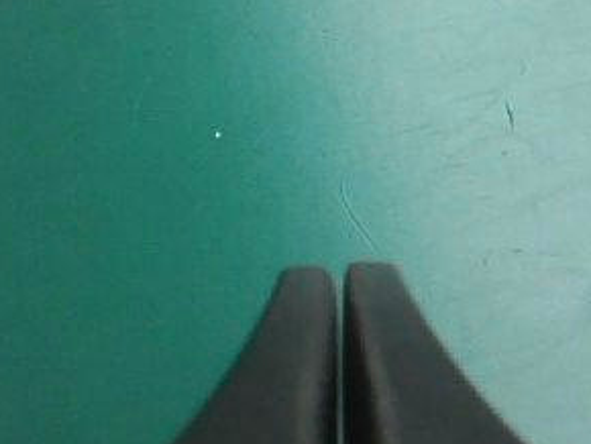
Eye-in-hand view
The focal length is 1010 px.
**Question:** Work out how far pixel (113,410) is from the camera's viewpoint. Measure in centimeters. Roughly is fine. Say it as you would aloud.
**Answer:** Twenty-eight centimetres.

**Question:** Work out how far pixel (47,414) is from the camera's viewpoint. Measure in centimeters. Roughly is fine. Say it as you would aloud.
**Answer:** Twenty-eight centimetres.

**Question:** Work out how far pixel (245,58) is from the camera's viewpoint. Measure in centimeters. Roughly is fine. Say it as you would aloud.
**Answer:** Thirty-one centimetres.

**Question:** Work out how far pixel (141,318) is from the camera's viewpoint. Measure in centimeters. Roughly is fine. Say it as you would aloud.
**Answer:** Twenty-nine centimetres.

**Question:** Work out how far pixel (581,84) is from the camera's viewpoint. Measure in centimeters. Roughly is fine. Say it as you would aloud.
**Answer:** Twenty-nine centimetres.

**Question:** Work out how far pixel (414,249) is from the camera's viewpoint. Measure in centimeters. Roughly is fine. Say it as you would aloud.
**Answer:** Twenty-eight centimetres.

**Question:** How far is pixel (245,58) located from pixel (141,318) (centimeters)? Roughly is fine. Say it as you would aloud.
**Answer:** Eight centimetres.

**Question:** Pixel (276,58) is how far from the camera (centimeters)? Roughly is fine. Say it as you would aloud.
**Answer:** Thirty-one centimetres.

